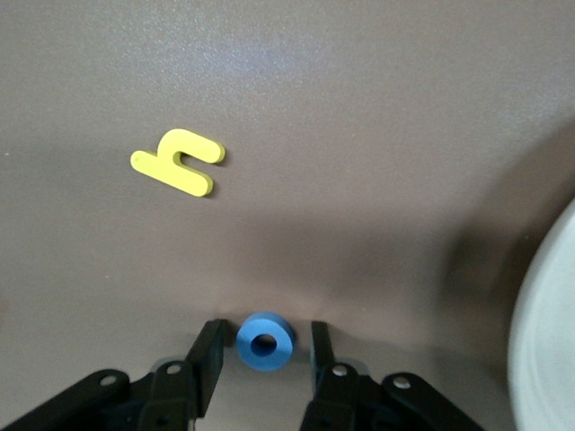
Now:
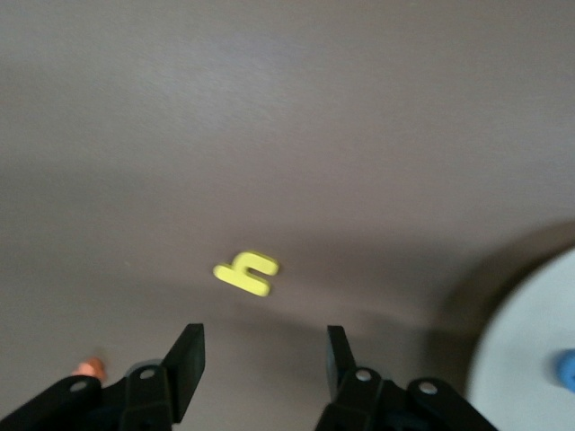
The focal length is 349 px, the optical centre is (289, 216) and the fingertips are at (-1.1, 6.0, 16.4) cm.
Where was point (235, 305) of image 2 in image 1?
[162, 209]
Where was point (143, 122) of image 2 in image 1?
out of view
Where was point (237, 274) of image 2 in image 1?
[164, 163]
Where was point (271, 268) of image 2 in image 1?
[214, 153]
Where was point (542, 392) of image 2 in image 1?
out of view
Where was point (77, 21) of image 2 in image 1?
out of view
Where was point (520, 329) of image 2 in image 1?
out of view
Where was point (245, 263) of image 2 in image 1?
[176, 146]
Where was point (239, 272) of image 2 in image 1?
[167, 161]
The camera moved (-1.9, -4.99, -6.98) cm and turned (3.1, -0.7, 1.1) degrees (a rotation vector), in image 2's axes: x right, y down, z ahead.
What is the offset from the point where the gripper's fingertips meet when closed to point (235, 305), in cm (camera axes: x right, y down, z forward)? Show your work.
Same point in image 1: (162, 209)
Lens distortion: small
Without the rotation = (162, 209) rotated by (-3.1, 0.7, -1.1) degrees = (167, 230)
Parallax in y = 230 - 305 = -75 px
Pixels from centre = 230 - 216 = 14 px
Depth = (focal length * move down - pixels from centre * move ahead) / parallax = (349 * (-4.99) - 14 * (-6.98)) / (-75) = (-1741.51 - (-97.72)) / (-75) = -1643.79 / (-75) = 21.9 cm
Right of the camera = (x - centre x) * depth / focal length = (235 - 289) * 21.9 / 349 = -3.4 cm
Down from the camera = (y - centre y) * depth / focal length = (305 - 216) * 21.9 / 349 = 5.6 cm
Offset = (right, down, depth) - fingertips = (-3.4, 5.6, 21.9) - (-1.1, 6.0, 16.4) = (-2.3, -0.4, 5.5) cm
If I closed now, would that point be between the fingertips? no
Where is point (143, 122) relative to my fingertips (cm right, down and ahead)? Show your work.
Same point in image 1: out of view, so can't triangulate
Depth ≈ 21.3 cm
Right of the camera = (x - centre x) * depth / focal length = (143 - 289) * 21.3 / 349 = -8.9 cm
Down from the camera = (y - centre y) * depth / focal length = (122 - 216) * 21.3 / 349 = -5.7 cm
Offset = (right, down, depth) - fingertips = (-8.9, -5.7, 21.3) - (-1.1, 6.0, 16.4) = (-7.8, -11.7, 4.9) cm
If I closed now, would that point be between the fingertips? no
